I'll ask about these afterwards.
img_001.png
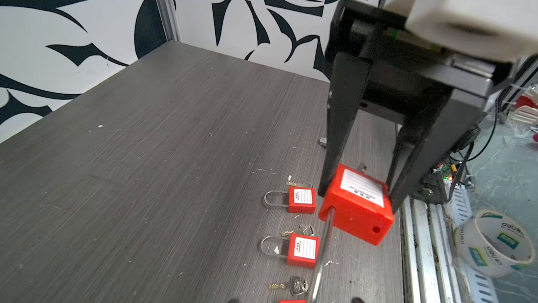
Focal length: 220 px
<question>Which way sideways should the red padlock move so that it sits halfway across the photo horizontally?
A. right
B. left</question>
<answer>B. left</answer>
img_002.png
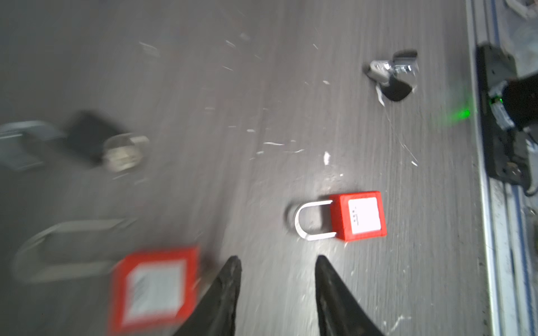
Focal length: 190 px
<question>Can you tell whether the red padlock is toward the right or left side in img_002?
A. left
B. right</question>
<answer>B. right</answer>
